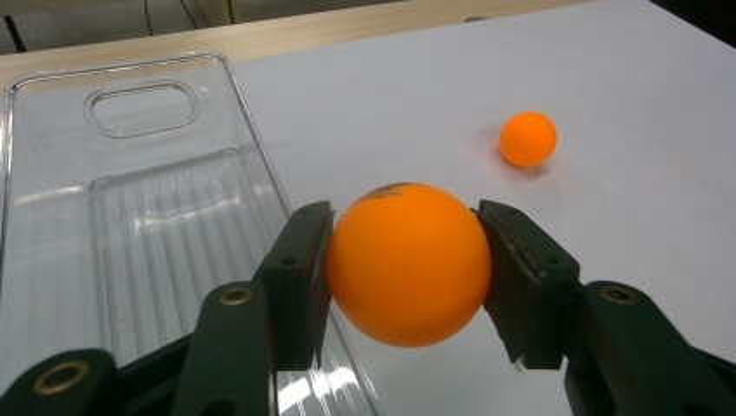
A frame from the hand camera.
Input: How far does the loose orange ball lie from the point of view of this shot?
Output: 0.263 m
Input: What does the loose orange ball measure across?
Output: 0.038 m
